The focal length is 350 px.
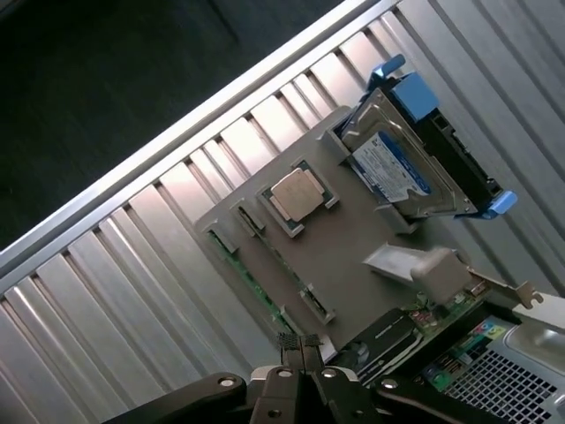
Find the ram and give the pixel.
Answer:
[251,281]

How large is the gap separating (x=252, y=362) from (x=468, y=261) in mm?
253

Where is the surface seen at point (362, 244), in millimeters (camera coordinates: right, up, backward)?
(84, -29, -361)

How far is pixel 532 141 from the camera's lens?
0.38 m

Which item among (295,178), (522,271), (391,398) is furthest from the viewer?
(522,271)

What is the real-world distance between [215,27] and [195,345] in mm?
1213

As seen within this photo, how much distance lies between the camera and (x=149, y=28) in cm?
124.0

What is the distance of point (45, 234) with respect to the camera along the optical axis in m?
0.36

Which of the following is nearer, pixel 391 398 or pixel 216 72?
pixel 391 398

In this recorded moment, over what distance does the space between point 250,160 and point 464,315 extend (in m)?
0.28

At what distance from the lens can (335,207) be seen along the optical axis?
361mm

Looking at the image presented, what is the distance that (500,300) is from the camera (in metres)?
0.34

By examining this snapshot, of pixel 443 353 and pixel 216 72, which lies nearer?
pixel 443 353

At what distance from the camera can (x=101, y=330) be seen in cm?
35.8

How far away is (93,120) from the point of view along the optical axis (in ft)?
4.00

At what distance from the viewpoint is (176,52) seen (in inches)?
48.70

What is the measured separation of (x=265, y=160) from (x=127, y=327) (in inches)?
8.88

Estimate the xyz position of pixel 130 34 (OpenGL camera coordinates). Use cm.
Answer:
(-54.5, 65.5, -123.8)

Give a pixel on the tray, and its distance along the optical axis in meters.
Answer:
(353, 239), 0.361 meters
